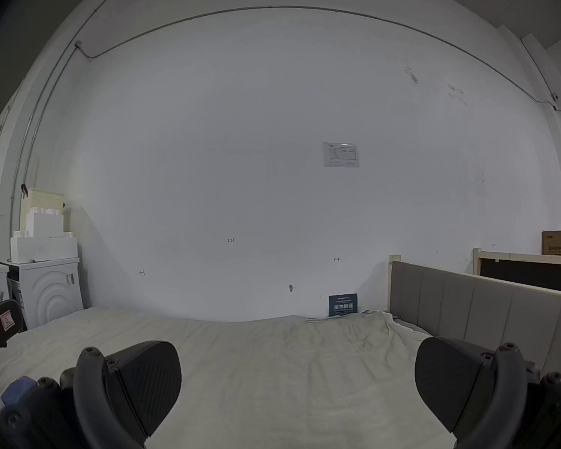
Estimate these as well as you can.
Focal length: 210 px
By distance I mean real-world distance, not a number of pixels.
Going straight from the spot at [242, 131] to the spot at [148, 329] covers 4.1 ft.
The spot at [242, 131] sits 4.1 ft from the camera.
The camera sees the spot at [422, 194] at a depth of 4.0 ft.
